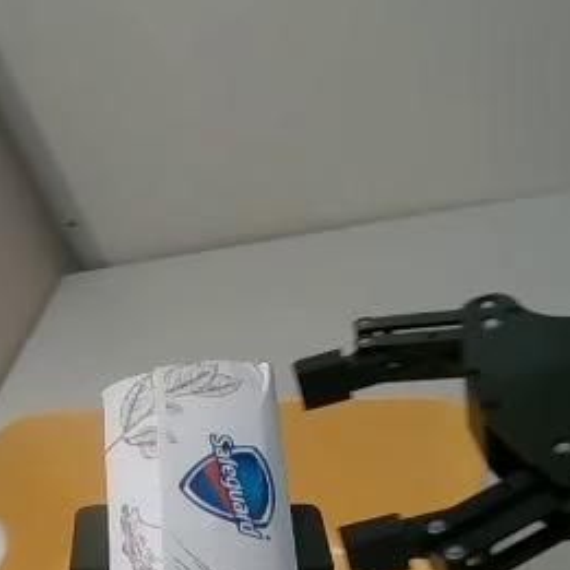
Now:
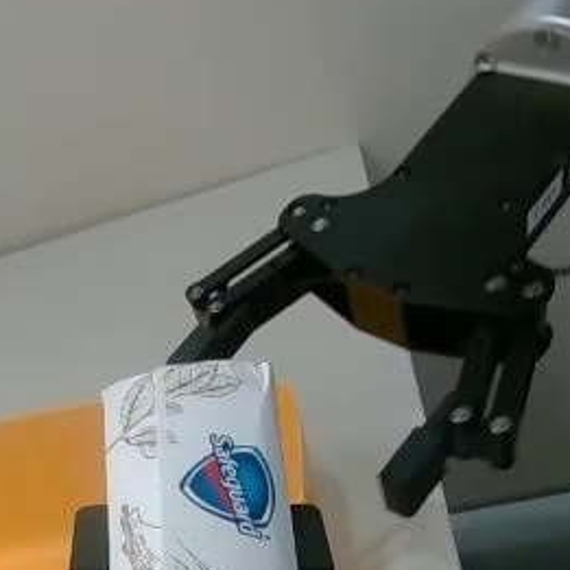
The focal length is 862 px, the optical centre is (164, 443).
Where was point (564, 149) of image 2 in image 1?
moved
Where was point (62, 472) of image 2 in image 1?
hidden
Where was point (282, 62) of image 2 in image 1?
[518, 95]
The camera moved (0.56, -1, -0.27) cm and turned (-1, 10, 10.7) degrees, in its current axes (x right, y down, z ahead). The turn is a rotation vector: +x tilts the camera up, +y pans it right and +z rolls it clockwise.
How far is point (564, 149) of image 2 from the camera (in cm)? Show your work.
In image 1: it moved, so can't triangulate
Depth by eye: about 25.8 cm
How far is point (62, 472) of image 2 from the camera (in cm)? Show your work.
In image 1: hidden, so can't triangulate
Depth by eye: about 52.9 cm
